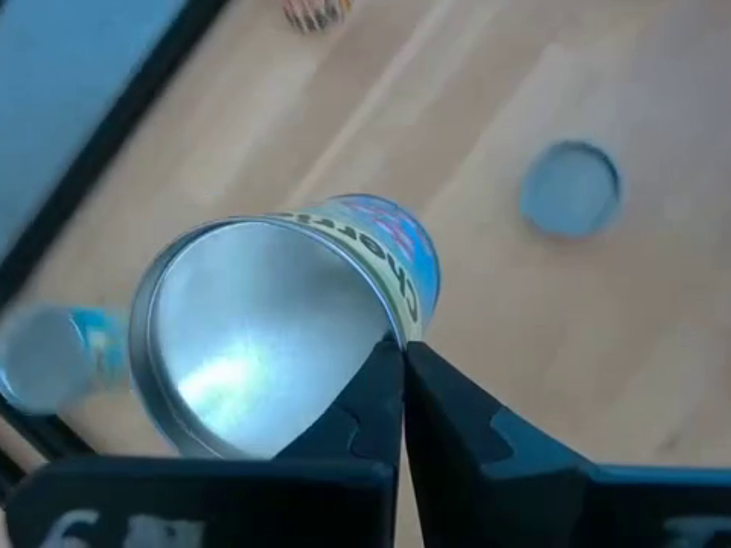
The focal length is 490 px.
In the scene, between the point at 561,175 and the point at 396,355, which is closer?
the point at 396,355

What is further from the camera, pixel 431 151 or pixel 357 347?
pixel 431 151

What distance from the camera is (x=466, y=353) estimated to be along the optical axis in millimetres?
371

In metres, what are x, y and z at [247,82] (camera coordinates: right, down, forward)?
(-0.099, -0.160, 0.409)

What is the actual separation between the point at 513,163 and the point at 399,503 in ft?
0.89

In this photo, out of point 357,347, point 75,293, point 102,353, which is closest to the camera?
point 357,347

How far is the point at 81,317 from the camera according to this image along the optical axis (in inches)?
12.39

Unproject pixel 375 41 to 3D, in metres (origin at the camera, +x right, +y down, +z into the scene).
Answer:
(0.008, -0.188, 0.400)

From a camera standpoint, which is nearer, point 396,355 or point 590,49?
point 396,355

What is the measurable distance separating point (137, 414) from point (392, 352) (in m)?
0.37

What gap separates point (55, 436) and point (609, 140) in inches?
19.42

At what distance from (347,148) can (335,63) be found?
0.239ft

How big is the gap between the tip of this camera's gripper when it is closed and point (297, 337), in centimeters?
3.1

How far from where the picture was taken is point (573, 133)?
0.38 m

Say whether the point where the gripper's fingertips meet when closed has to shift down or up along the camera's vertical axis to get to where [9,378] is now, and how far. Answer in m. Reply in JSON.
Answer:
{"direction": "down", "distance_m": 0.047}

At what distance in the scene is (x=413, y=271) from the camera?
0.14 meters

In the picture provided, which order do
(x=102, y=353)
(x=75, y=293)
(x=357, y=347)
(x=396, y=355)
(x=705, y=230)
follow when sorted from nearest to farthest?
1. (x=396, y=355)
2. (x=357, y=347)
3. (x=102, y=353)
4. (x=705, y=230)
5. (x=75, y=293)

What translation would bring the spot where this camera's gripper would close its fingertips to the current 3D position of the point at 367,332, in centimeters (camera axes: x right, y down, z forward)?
(-0.7, -0.5, 1.7)

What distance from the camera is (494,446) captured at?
2.44 inches

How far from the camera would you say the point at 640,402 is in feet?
1.16

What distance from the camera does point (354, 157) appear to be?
39.4cm

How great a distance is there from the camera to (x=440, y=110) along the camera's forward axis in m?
0.39

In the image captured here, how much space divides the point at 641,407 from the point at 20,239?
0.51 metres

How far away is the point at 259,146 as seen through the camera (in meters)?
0.40

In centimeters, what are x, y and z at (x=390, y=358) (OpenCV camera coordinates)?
(0.5, 1.6, 9.5)

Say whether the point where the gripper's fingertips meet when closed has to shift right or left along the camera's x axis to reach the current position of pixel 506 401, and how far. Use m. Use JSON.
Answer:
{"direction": "right", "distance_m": 0.096}

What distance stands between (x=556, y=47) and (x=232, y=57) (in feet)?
0.86
